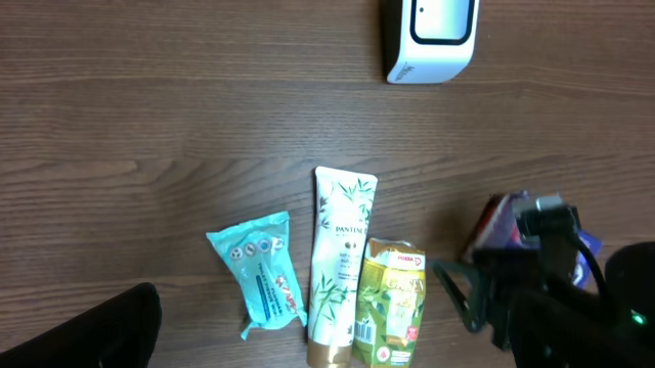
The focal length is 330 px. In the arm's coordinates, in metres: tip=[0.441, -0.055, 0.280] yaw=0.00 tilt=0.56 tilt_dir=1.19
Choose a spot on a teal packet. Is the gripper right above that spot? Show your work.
Teal packet: pixel (251, 244)
Where the gripper would land: (271, 230)
Gap right in the picture ≈ -0.020 m
Gap up in the picture ≈ -0.014 m
Picture right, in the arm's axes = (cos(yaw), sin(yaw)) = (cos(0.00), sin(0.00)) = (1.000, 0.000)
Picture up, in the arm's axes = (-sin(yaw), cos(yaw)) = (0.000, 1.000)
Move = gap right * picture right + gap up * picture up = -0.020 * (1.000, 0.000) + (-0.014) * (0.000, 1.000) = (-0.020, -0.014) m
Target = tip + move = (0.441, -0.055) + (-0.020, -0.014) = (0.421, -0.069) m
Distance to move = sqrt((-0.020)^2 + (-0.014)^2) = 0.024 m
Lined up (within 0.02 m)? 0.024 >= 0.02, so no
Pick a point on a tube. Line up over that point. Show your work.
Tube: pixel (344, 187)
Where the gripper would land: (271, 230)
Gap right in the picture ≈ 0.080 m
Gap up in the picture ≈ 0.047 m
Picture right, in the arm's axes = (cos(yaw), sin(yaw)) = (cos(0.00), sin(0.00)) = (1.000, 0.000)
Picture up, in the arm's axes = (-sin(yaw), cos(yaw)) = (0.000, 1.000)
Move = gap right * picture right + gap up * picture up = 0.080 * (1.000, 0.000) + 0.047 * (0.000, 1.000) = (0.080, 0.047) m
Target = tip + move = (0.441, -0.055) + (0.080, 0.047) = (0.521, -0.008) m
Distance to move = sqrt(0.080^2 + 0.047^2) = 0.093 m
Lined up before moving (within 0.02 m)? 0.093 >= 0.02, so no
